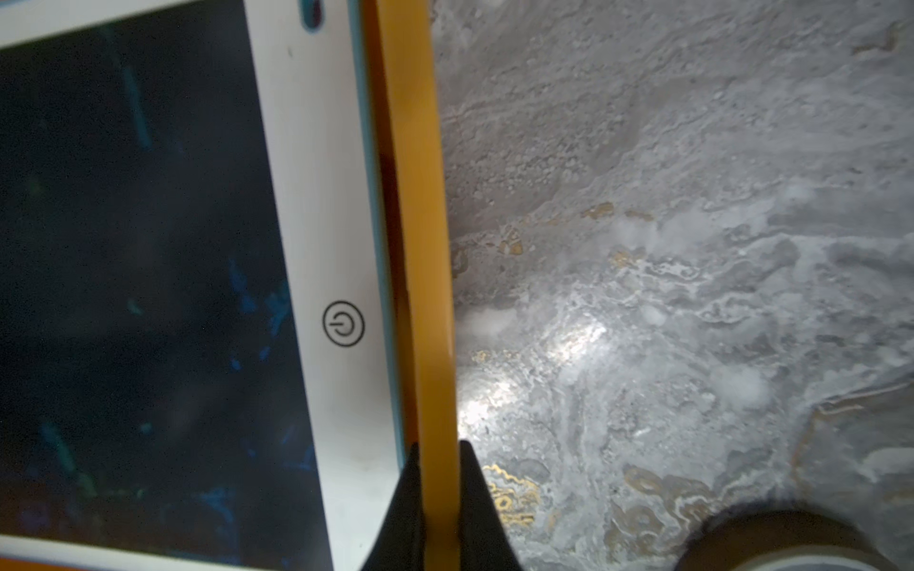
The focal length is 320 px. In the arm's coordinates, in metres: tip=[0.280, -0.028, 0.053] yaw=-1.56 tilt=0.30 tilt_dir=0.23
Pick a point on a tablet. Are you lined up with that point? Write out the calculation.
Tablet: at (201, 441)
Where the gripper would land: (447, 463)
Offset right in the picture ≈ -0.098 m
Offset up in the picture ≈ -0.013 m (measured in the arm's xy plane; from this camera angle, the point appears above the landing spot)
Picture right, in the arm's axes = (cos(yaw), sin(yaw)) = (cos(-1.56), sin(-1.56)) = (0.011, -1.000)
Picture up, in the arm's axes = (-sin(yaw), cos(yaw)) = (1.000, 0.011)
Move = offset right × picture right + offset up × picture up = -0.098 × (0.011, -1.000) + (-0.013) × (1.000, 0.011) = (-0.014, 0.098) m
Goal = tip + move = (0.280, -0.028) + (-0.014, 0.098) = (0.266, 0.070) m
Distance to move = √((-0.014)² + 0.098²) = 0.099 m
Lined up (within 0.02 m)? 0.099 ≥ 0.02, so no
